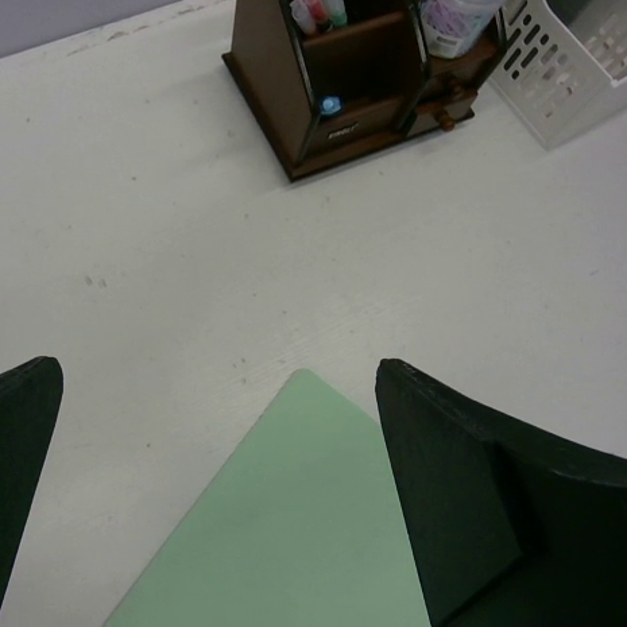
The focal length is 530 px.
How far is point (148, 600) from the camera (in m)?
0.350
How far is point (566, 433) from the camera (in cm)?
41.8
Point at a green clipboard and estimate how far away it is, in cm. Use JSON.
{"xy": [293, 540], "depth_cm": 37.2}
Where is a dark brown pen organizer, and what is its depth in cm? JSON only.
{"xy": [401, 93], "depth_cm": 43.4}
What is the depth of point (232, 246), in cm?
43.9
